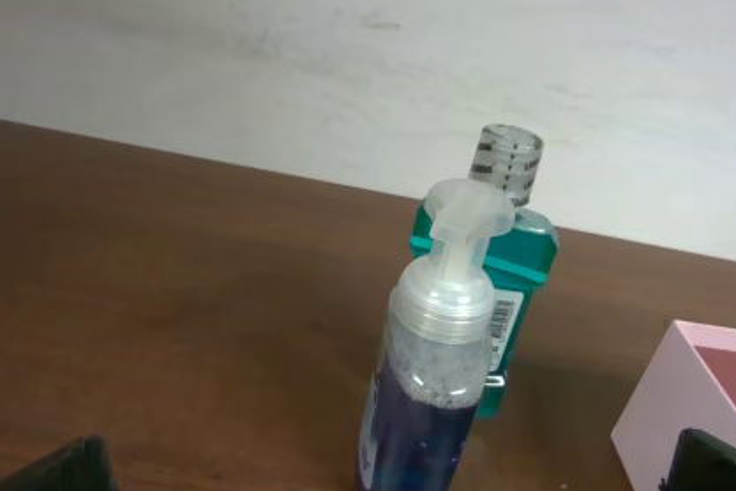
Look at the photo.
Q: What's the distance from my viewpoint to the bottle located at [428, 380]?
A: Somewhere near 230 mm.
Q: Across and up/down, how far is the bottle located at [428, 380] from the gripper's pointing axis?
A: Aligning the claw with the bottle located at [428, 380] in the gripper frame takes 13 mm to the right and 72 mm down.
